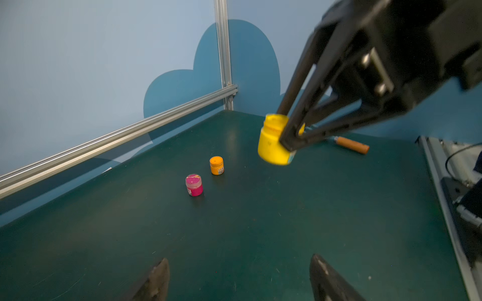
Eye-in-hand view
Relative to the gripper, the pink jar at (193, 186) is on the left.
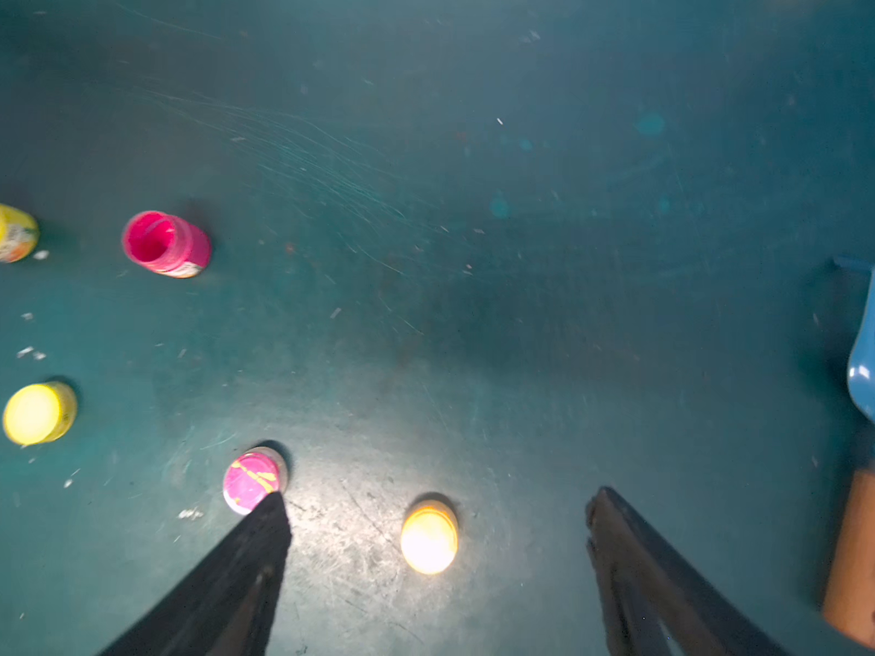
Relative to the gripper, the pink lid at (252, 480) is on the left.
